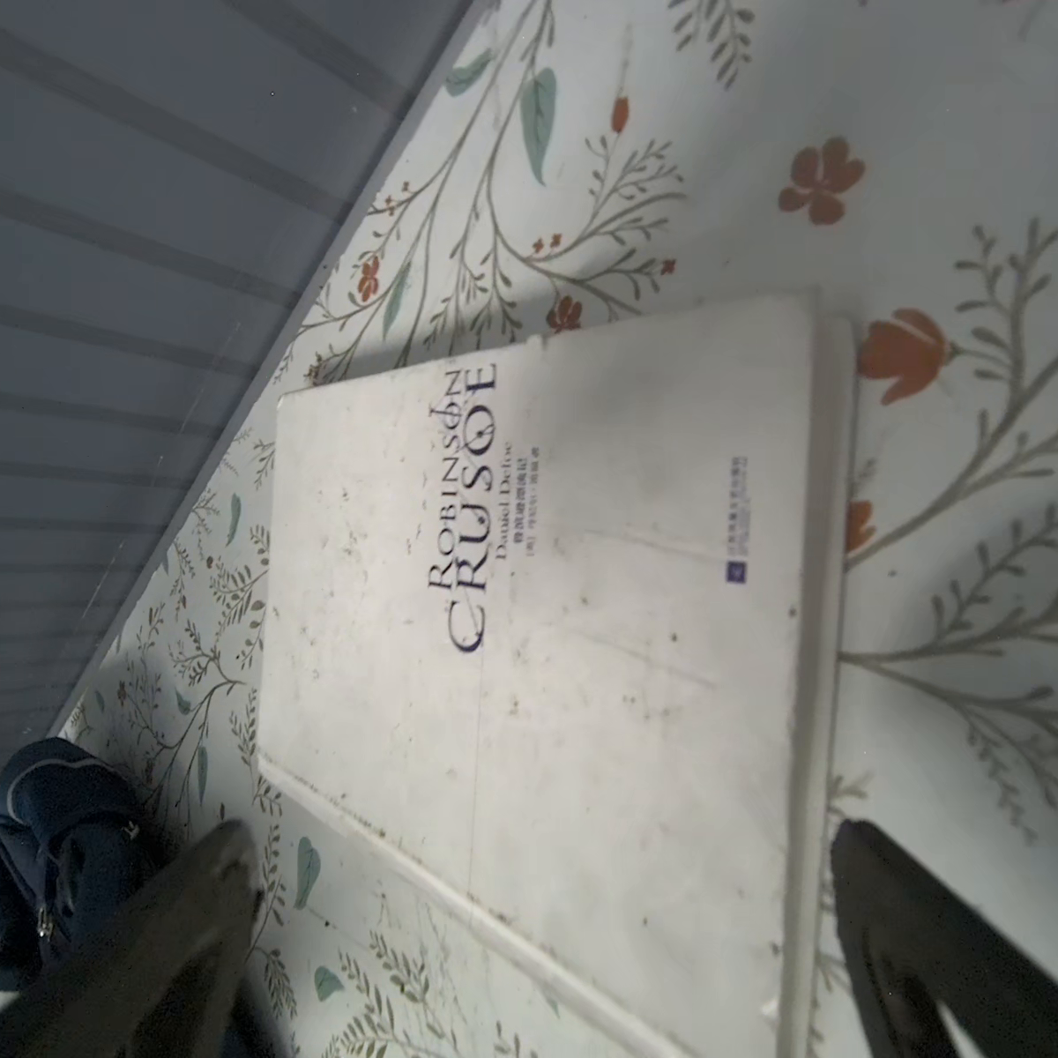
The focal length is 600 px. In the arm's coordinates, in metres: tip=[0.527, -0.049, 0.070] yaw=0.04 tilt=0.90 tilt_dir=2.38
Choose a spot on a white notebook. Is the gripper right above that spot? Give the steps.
White notebook: pixel (553, 663)
Spot straight below the gripper: (668, 791)
Offset right in the picture ≈ -0.031 m
Offset up in the picture ≈ 0.023 m
Picture right, in the arm's axes = (cos(yaw), sin(yaw)) = (cos(0.04), sin(0.04)) = (0.999, 0.040)
Picture up, in the arm's axes = (-sin(yaw), cos(yaw)) = (-0.040, 0.999)
Move = offset right × picture right + offset up × picture up = -0.031 × (0.999, 0.040) + 0.023 × (-0.040, 0.999) = (-0.032, 0.022) m
Target = tip + move = (0.527, -0.049) + (-0.032, 0.022) = (0.495, -0.027) m
Distance to move = √((-0.032)² + 0.022²) = 0.039 m
Lined up (within 0.02 m)? 0.039 ≥ 0.02, so no
